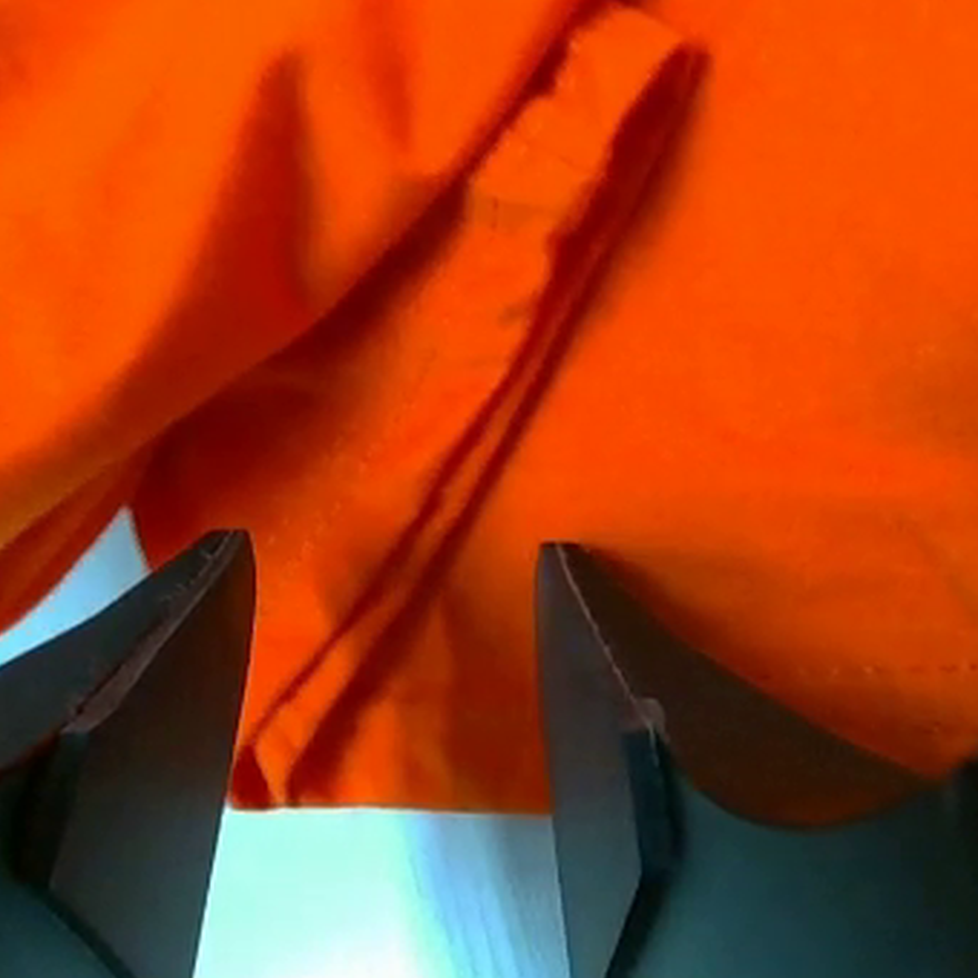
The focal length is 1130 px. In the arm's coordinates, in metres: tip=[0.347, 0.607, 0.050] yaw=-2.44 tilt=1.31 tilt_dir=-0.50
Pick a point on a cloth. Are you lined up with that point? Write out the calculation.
Cloth: pixel (780, 171)
Going straight down, the gripper lands at: (475, 573)
Gap right in the picture ≈ 0.054 m
Gap up in the picture ≈ 0.039 m
Picture right, in the arm's axes = (cos(yaw), sin(yaw)) = (cos(-2.44), sin(-2.44)) = (-0.764, -0.645)
Picture up, in the arm's axes = (-sin(yaw), cos(yaw)) = (0.645, -0.764)
Move = gap right × picture right + gap up × picture up = 0.054 × (-0.764, -0.645) + 0.039 × (0.645, -0.764) = (-0.016, -0.065) m
Goal = tip + move = (0.347, 0.607) + (-0.016, -0.065) = (0.331, 0.542) m
Distance to move = √((-0.016)² + (-0.065)²) = 0.067 m
Lined up (within 0.02 m)? 0.067 ≥ 0.02, so no
